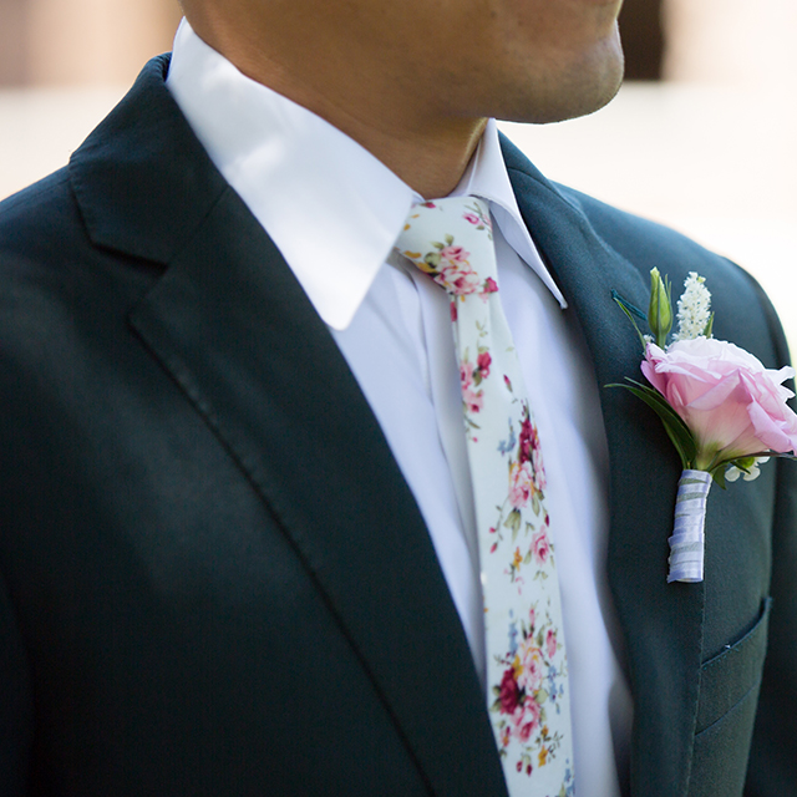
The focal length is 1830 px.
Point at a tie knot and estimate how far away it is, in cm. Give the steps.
Position in the image: (452, 244)
Edge pixels: (416, 204), (495, 292)
Span in pixels = √((495 - 416)² + (292 - 204)²) = 118 px
Actual span ≈ 4.0 cm
Distance = focal length · actual span / span in pixels = 1830 · 4.0 / 118 = 62.0 cm
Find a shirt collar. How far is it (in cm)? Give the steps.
Position in the image: (320, 181)
Edge pixels: (167, 84), (563, 304)
Span in pixels = √((563 - 167)² + (304 - 84)²) = 453 px
Actual span ≈ 15.2 cm
Distance = focal length · actual span / span in pixels = 1830 · 15.2 / 453 = 61.4 cm
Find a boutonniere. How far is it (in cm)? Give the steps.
Position in the image: (709, 409)
Edge pixels: (691, 272), (701, 578)
Span in pixels = √((701 - 691)² + (578 - 272)²) = 306 px
Actual span ≈ 11.0 cm
Distance = focal length · actual span / span in pixels = 1830 · 11.0 / 306 = 65.8 cm
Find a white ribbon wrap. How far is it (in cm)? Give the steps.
Position in the image: (689, 528)
Edge pixels: (684, 580), (695, 471)
Span in pixels = √((695 - 684)² + (580 - 471)²) = 110 px
Actual span ≈ 3.9 cm
Distance = focal length · actual span / span in pixels = 1830 · 3.9 / 110 = 64.9 cm
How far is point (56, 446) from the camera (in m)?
0.56
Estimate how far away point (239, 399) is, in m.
0.57
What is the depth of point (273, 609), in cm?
56.6
